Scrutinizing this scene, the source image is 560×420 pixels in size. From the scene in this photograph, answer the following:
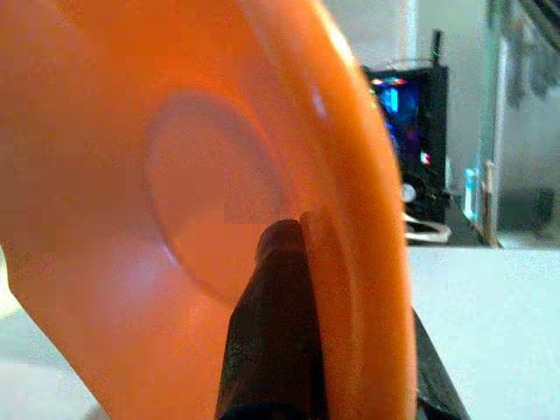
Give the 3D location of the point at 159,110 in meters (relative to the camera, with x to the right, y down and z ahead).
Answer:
(-0.047, -0.036, 0.136)

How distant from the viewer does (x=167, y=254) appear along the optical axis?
17.0 cm

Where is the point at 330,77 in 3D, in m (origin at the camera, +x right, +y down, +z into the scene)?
(0.007, -0.019, 0.053)

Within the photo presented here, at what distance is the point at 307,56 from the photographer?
5.3 cm

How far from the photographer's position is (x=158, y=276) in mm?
169

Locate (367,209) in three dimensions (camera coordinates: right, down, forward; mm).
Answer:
(14, 1, 55)

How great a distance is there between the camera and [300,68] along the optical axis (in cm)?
5.4

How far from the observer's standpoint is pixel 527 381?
14.16 inches

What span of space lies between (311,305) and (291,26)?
0.150 ft

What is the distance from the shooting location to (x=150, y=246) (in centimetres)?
17.0

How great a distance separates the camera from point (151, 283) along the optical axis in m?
0.168

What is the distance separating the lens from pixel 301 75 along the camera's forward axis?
5.5 centimetres

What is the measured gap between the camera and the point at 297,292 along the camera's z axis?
0.206 ft

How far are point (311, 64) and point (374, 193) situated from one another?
0.072ft
